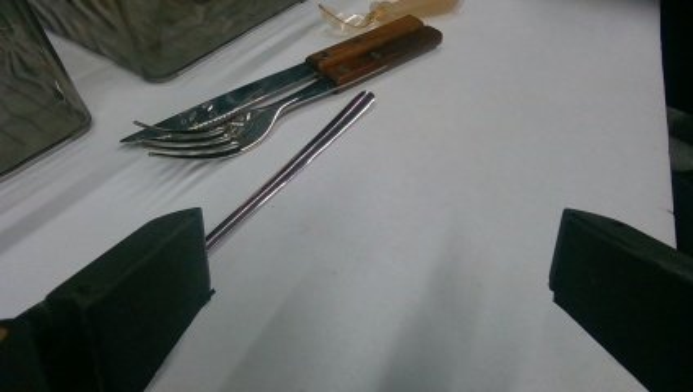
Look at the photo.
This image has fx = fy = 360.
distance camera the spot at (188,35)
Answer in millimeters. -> Depth: 190 mm.
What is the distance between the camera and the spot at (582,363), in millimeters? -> 122 mm.
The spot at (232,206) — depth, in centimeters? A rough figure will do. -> I'd say 15 cm.
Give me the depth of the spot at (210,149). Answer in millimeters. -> Approximately 163 mm.
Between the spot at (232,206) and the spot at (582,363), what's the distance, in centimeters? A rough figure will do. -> About 14 cm, straight-line.
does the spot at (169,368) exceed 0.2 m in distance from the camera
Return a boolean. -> False
